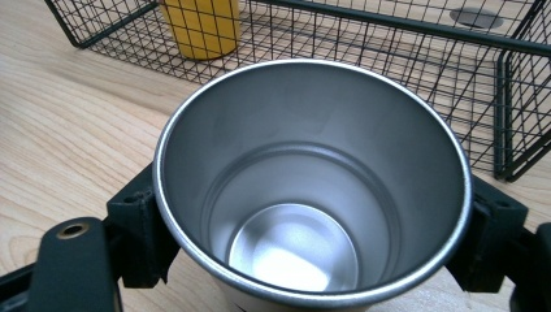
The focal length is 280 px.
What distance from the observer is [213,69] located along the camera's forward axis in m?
0.244

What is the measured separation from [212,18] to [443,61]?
0.198 meters

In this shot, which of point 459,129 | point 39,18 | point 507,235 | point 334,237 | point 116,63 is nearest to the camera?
point 507,235

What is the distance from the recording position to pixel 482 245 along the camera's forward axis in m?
0.064

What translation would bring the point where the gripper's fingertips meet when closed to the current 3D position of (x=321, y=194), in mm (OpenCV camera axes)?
(10, 9, 3)

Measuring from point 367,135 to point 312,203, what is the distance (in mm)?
40

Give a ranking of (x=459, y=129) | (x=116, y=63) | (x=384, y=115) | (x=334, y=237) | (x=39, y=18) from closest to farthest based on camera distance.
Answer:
1. (x=384, y=115)
2. (x=334, y=237)
3. (x=459, y=129)
4. (x=116, y=63)
5. (x=39, y=18)

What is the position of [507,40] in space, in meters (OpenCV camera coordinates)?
(0.093, -0.046, 0.112)

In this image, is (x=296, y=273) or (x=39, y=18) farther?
(x=39, y=18)

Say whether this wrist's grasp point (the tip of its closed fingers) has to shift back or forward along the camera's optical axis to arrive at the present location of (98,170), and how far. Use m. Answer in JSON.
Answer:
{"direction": "forward", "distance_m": 0.066}

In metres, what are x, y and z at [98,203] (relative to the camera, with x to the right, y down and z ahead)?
(-0.103, 0.028, 0.163)

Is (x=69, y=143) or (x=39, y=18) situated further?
(x=39, y=18)

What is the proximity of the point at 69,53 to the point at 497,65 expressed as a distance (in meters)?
0.386

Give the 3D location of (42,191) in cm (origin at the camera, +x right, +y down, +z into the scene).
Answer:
(-14.1, 2.2, 17.0)

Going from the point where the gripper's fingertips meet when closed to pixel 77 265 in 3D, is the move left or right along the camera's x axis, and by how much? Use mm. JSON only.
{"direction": "left", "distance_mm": 44}

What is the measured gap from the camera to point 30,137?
0.659 feet

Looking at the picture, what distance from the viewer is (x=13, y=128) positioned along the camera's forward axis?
207 mm

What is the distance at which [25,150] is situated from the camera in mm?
192

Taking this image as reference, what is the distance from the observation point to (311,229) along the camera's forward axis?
116 millimetres

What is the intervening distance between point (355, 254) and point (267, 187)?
0.042 meters

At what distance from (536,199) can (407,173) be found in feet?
0.416

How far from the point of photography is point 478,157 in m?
0.167

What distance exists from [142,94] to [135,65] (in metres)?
0.046

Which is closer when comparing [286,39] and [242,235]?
[242,235]

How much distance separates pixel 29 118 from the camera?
0.213 m

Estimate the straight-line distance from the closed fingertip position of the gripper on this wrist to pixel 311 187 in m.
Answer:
0.009

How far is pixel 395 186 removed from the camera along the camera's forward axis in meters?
0.090
